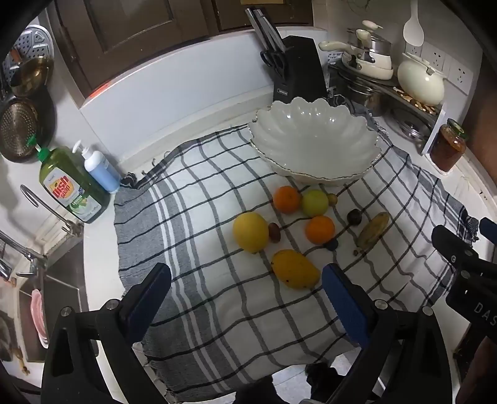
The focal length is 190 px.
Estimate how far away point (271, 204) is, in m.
0.352
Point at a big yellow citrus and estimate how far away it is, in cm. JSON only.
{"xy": [250, 231], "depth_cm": 27.9}
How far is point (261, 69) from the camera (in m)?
0.449
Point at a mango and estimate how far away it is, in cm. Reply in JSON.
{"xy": [295, 269], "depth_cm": 25.2}
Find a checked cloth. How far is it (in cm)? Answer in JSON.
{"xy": [217, 311], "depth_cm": 26.5}
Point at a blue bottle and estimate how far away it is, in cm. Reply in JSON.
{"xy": [101, 168], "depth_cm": 36.6}
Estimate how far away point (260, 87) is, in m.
0.501
